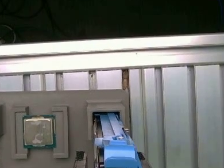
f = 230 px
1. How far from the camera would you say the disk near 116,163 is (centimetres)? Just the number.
12.2
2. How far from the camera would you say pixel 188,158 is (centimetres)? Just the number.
28.9
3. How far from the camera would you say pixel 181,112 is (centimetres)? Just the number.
28.5
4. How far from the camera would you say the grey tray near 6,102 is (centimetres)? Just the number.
26.1
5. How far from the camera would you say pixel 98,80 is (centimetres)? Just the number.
27.6
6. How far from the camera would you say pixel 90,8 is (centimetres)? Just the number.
107.9
